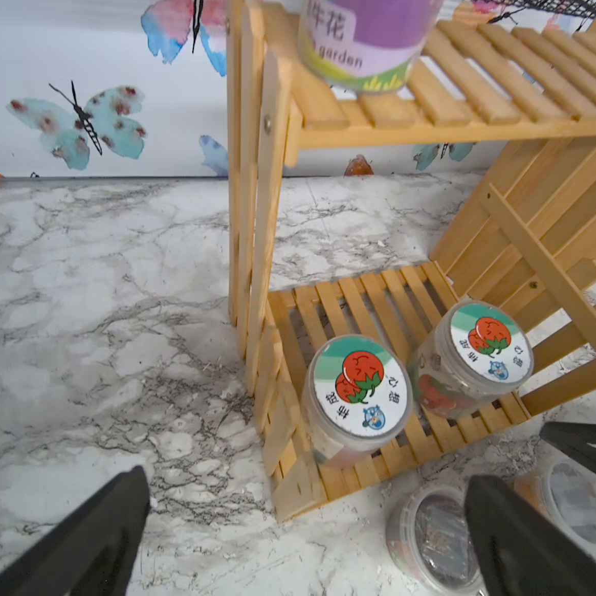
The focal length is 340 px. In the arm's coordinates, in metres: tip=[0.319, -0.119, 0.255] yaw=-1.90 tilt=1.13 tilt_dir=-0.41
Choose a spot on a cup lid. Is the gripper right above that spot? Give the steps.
Cup lid: pixel (360, 377)
Where the gripper would land: (252, 546)
Error right in the picture ≈ 0.067 m
Error up in the picture ≈ 0.097 m
Picture right, in the arm's axes = (cos(yaw), sin(yaw)) = (cos(-1.90), sin(-1.90)) = (-0.323, -0.946)
Picture up, in the arm's axes = (-sin(yaw), cos(yaw)) = (0.946, -0.323)
Move = error right × picture right + error up × picture up = 0.067 × (-0.323, -0.946) + 0.097 × (0.946, -0.323) = (0.070, -0.095) m
New position = tip + move = (0.319, -0.119) + (0.070, -0.095) = (0.389, -0.214) m
Length of the move = √(0.070² + (-0.095)²) = 0.118 m
Lined up (within 0.02 m)? 0.118 ≥ 0.02, so no
